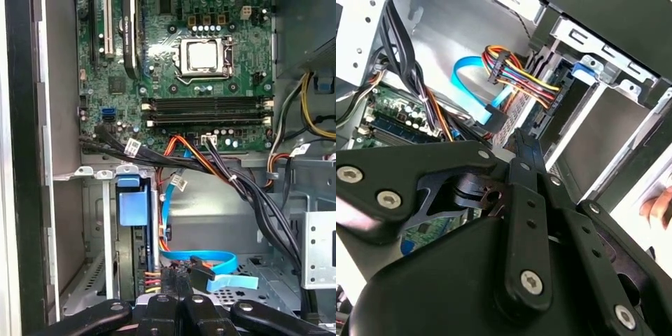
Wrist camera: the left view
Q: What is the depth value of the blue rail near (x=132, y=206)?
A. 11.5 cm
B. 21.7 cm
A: B
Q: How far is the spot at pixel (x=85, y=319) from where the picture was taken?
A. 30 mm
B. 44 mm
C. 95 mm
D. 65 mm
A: C
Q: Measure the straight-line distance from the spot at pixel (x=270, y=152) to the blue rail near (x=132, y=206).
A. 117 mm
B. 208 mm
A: B
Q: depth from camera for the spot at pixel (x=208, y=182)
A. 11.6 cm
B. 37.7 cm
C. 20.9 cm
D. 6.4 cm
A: B
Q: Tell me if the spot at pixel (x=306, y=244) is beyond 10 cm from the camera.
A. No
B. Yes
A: B
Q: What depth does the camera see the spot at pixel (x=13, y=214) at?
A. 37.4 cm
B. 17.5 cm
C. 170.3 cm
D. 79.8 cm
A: A
